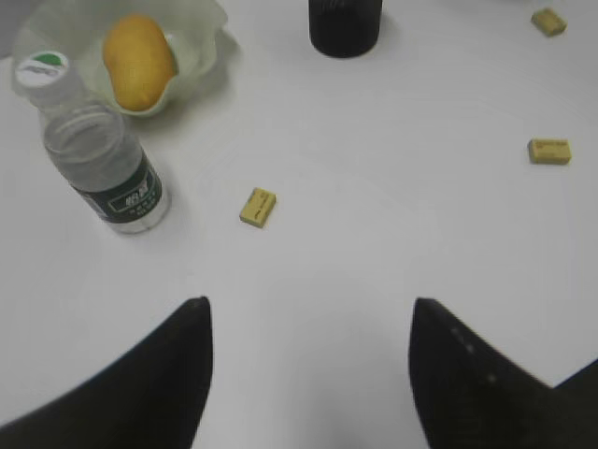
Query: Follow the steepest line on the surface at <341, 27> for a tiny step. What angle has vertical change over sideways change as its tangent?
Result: Around 90°
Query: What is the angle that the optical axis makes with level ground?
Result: Around 62°
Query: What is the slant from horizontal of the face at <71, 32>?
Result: Around 63°
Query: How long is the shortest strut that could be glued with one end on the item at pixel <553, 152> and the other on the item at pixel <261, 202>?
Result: Around 23.3 centimeters
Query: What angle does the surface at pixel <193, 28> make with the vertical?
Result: Around 37°
